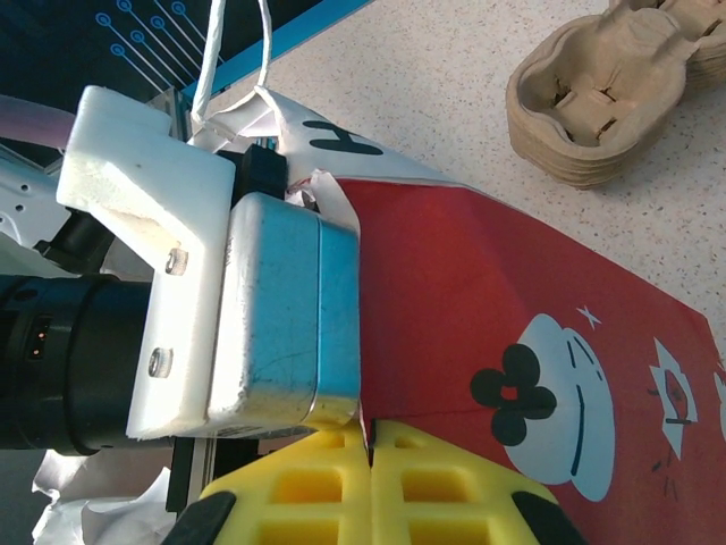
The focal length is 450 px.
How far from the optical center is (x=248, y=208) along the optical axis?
3.07 inches

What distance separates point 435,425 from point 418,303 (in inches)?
1.10

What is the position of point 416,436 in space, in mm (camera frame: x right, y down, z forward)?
(9, 29, 80)

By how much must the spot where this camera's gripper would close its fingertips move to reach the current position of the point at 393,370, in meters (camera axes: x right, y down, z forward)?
(0.005, -0.014, 0.004)

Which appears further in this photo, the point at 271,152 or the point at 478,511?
the point at 271,152

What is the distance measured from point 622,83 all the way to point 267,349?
380mm

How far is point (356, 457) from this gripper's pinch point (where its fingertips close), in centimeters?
2.1

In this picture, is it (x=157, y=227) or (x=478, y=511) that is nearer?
(x=478, y=511)

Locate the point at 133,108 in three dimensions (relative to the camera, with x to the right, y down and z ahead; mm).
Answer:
(-43, -31, 82)

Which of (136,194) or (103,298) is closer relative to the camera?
(136,194)

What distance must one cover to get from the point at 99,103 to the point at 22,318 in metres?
0.09

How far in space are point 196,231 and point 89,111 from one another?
0.092 feet

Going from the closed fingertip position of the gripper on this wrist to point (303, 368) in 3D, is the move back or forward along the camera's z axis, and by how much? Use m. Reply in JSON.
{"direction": "back", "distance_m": 0.020}

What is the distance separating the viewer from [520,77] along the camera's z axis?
33.8 cm

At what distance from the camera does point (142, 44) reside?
63.1 cm

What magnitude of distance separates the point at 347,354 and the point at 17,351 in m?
0.11

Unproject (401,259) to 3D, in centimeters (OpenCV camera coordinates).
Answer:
(0.9, -0.4, 10.7)

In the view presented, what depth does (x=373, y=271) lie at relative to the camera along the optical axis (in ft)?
0.34

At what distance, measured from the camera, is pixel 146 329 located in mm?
95

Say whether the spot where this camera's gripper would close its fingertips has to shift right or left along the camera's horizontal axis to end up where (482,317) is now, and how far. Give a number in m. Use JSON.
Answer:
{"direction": "right", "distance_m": 0.030}

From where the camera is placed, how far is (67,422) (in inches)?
5.08

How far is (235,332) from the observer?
0.07m

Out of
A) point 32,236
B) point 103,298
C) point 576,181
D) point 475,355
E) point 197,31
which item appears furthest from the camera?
point 197,31

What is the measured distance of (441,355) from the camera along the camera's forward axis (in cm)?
10.6

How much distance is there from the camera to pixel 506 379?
11.5 cm

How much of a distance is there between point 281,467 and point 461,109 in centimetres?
46.6

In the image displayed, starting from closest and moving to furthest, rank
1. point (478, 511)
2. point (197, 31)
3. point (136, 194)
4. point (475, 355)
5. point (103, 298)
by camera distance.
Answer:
point (478, 511)
point (136, 194)
point (475, 355)
point (103, 298)
point (197, 31)
